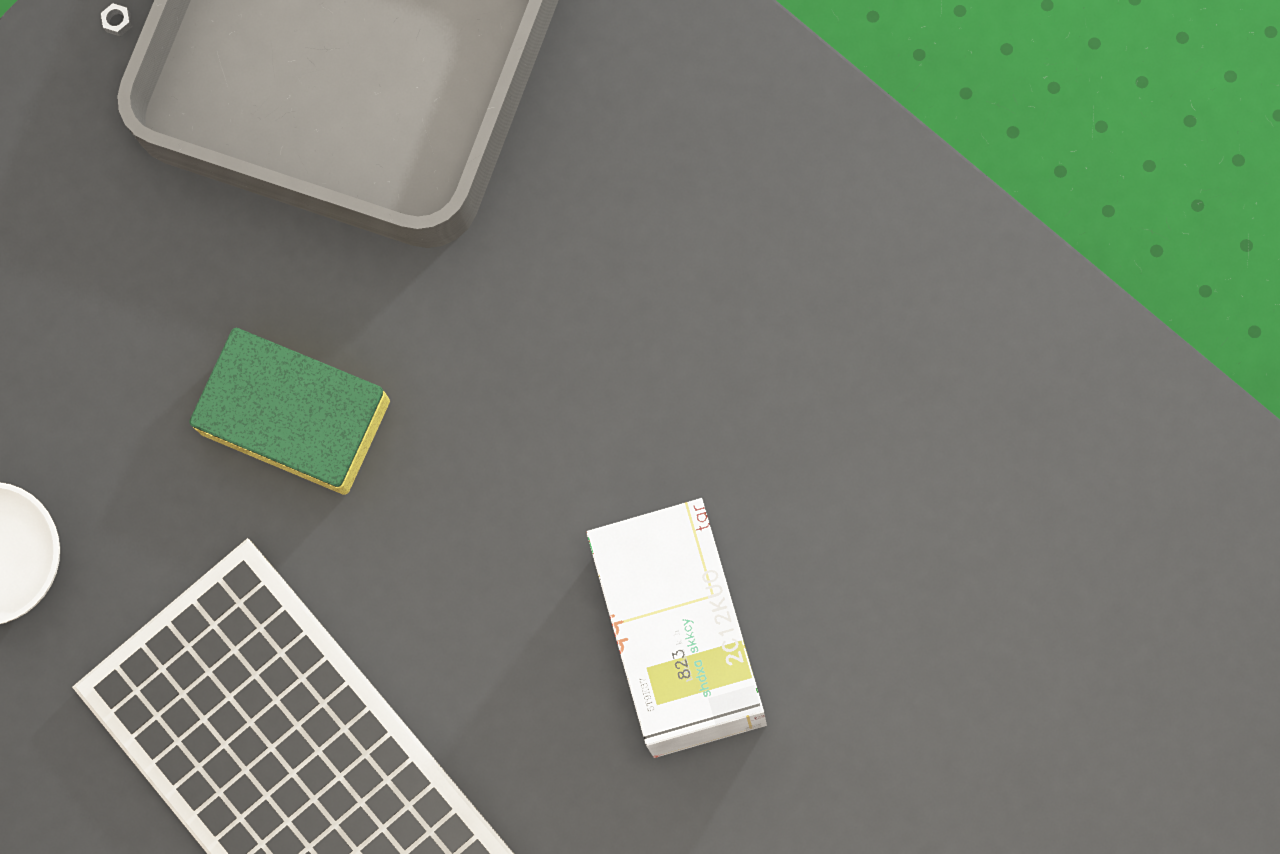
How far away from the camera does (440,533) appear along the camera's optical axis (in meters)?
1.601

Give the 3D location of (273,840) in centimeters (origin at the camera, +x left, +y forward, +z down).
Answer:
(20.5, 155.3, 23.1)

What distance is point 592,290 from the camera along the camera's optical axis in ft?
5.334

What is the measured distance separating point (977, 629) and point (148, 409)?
497 mm

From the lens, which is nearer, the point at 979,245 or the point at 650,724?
the point at 650,724

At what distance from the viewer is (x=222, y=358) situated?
63.07 inches

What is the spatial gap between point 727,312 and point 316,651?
30.7 centimetres

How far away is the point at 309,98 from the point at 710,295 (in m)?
0.269

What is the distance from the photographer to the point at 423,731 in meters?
1.578

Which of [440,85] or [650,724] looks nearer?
[650,724]

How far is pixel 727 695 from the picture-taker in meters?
1.501

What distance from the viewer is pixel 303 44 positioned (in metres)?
1.668

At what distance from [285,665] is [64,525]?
6.34 inches

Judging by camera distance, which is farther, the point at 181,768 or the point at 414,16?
the point at 414,16

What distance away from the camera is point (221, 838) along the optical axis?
155.6cm

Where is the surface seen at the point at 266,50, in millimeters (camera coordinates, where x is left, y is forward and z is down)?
(224, 1668, -226)

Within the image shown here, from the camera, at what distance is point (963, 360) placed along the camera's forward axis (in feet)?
5.255
